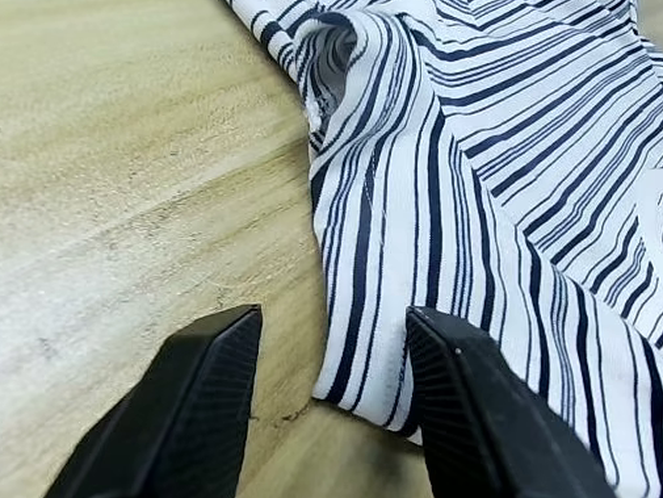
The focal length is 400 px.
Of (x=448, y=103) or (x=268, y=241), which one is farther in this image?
(x=448, y=103)

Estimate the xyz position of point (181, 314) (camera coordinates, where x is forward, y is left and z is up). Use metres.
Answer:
(0.101, 0.038, -0.017)

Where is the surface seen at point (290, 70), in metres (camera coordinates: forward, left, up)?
(0.146, 0.014, 0.061)

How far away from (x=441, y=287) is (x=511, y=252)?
3.9 centimetres

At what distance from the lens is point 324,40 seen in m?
0.131

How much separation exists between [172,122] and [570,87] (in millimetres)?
195

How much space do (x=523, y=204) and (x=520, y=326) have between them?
0.060 m

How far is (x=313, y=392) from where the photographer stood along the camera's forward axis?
0.328 feet

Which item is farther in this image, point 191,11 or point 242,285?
point 191,11

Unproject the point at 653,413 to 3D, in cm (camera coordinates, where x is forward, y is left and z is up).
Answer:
(11.9, -10.3, -5.3)

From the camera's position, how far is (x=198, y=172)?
121mm

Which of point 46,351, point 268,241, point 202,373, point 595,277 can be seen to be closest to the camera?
point 202,373

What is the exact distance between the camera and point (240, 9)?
0.152 m

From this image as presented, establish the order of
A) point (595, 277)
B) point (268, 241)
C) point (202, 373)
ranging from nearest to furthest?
point (202, 373)
point (268, 241)
point (595, 277)

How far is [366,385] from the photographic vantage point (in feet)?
0.331

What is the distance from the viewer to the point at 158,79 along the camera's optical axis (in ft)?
0.427

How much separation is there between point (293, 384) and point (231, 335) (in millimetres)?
29

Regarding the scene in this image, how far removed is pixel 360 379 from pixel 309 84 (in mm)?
94

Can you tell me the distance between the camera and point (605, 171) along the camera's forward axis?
0.639 ft

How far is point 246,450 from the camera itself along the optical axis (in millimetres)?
92

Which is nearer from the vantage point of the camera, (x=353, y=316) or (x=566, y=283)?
(x=353, y=316)

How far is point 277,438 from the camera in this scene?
93 mm

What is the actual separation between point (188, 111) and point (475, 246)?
0.099m
